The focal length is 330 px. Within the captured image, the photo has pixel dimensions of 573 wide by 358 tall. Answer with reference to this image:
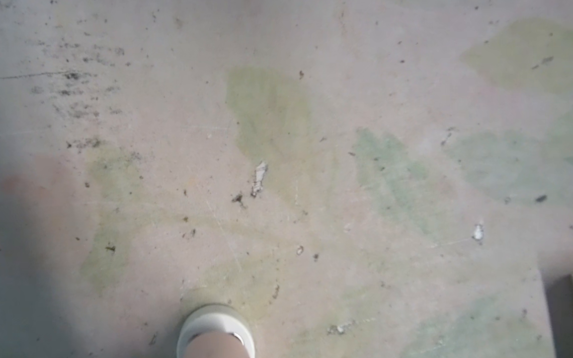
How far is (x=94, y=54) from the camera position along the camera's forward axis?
10.4cm

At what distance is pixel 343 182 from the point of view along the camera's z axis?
123 mm

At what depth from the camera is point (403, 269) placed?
0.421 ft

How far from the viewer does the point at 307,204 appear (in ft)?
0.40

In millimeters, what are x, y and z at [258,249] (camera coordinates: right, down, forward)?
(-11, 24, 118)

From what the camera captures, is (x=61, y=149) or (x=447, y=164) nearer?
(x=61, y=149)

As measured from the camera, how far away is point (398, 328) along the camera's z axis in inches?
5.10

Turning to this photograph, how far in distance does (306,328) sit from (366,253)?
0.108ft

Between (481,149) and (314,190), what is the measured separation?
5.7 cm

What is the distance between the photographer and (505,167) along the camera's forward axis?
0.13 metres

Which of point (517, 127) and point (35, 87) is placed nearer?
point (35, 87)

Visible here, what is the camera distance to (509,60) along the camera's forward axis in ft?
0.43

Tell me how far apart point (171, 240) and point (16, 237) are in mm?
56

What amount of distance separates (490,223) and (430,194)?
2.3cm

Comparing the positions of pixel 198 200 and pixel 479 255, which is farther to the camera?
pixel 479 255

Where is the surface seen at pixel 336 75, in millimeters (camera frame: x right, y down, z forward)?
(15, -32, 120)

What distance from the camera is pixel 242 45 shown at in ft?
0.37

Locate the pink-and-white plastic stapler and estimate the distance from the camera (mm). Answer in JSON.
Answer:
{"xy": [216, 351], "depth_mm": 90}
